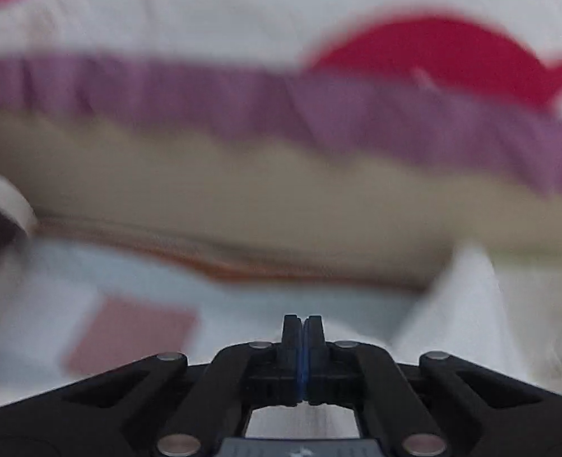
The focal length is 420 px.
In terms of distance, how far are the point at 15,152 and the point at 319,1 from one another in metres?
0.250

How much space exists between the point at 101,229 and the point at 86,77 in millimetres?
107

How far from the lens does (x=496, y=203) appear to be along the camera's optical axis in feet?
0.773

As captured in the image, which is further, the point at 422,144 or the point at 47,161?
the point at 47,161

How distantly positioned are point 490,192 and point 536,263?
0.189 ft

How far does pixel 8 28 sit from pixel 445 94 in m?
0.291

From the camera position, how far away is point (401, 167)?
238mm

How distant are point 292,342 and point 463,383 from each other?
0.165 ft

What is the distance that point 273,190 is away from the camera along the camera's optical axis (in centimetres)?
26.2

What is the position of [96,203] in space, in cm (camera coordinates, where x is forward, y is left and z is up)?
(29.2, 13.8, 1.9)

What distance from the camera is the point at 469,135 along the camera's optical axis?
8.56 inches

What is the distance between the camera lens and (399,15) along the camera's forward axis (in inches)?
7.52

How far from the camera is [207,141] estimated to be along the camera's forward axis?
0.823ft

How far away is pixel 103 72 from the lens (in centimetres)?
23.5

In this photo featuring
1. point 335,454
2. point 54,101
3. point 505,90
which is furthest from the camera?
point 54,101

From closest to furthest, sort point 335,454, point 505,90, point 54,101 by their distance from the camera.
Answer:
point 335,454 → point 505,90 → point 54,101

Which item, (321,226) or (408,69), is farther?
(321,226)

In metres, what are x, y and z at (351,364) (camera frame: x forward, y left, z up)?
(0.103, -0.018, -0.035)

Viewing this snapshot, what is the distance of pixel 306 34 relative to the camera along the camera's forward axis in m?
0.206

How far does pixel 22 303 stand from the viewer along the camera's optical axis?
21.6cm

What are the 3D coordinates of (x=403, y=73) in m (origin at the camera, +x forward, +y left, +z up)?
(0.207, -0.065, 0.083)

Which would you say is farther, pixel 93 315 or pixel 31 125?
pixel 31 125

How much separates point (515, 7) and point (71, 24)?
0.851 ft
